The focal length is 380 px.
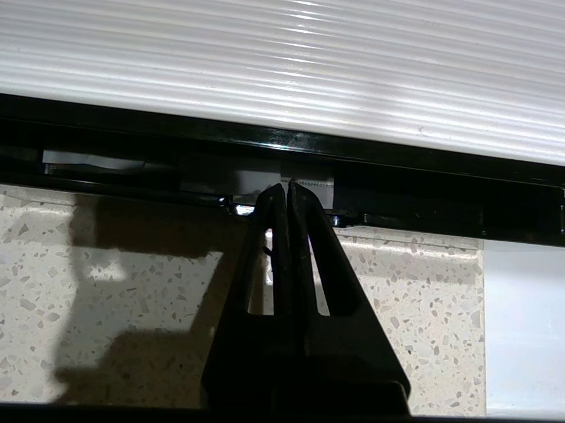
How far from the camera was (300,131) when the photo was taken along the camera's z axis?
11.5 cm

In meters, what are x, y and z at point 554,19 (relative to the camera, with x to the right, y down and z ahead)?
(0.089, -0.063, 0.132)

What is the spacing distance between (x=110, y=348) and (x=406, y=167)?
0.137 meters

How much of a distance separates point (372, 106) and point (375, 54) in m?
0.016

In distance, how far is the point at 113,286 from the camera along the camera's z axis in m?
0.160

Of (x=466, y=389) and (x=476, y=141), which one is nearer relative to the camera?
(x=476, y=141)

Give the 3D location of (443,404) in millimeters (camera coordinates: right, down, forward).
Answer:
(73, 88, 177)

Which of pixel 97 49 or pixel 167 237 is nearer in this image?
pixel 97 49

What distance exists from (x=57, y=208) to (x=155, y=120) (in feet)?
0.281

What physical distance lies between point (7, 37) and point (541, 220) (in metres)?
0.184

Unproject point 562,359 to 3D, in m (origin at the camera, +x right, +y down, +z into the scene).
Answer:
(0.245, 0.131, 0.351)

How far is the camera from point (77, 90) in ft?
0.349

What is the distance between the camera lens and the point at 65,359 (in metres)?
0.152

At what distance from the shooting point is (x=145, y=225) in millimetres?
167

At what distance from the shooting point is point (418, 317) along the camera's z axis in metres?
0.182

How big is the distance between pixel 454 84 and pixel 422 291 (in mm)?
99

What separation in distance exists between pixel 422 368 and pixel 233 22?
164 mm

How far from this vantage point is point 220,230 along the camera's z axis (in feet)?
0.565

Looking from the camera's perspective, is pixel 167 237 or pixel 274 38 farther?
pixel 167 237

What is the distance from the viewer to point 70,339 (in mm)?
154

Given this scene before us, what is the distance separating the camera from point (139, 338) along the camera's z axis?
0.521 feet
